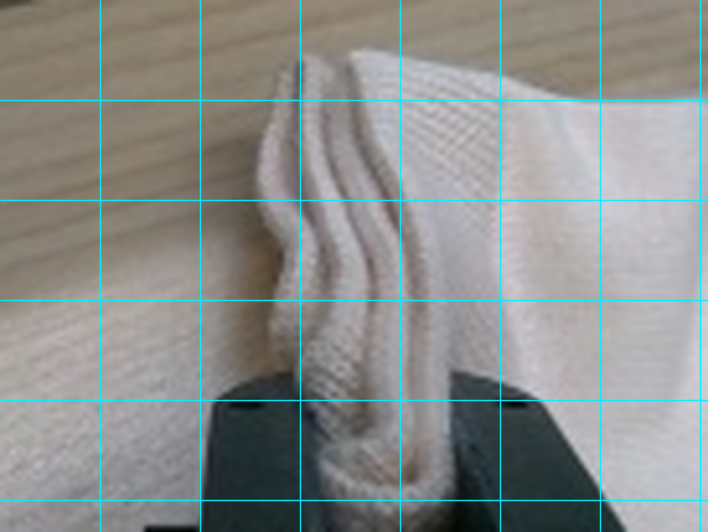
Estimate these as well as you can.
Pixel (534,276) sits 0.12 m from the camera.
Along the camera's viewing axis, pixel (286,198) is 0.12 m out.
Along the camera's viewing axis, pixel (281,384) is 0.10 m out.
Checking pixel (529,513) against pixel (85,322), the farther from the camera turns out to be pixel (85,322).
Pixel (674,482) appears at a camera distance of 0.11 m.
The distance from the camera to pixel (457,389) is 0.10 m.
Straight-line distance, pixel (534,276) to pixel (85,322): 0.05 m.
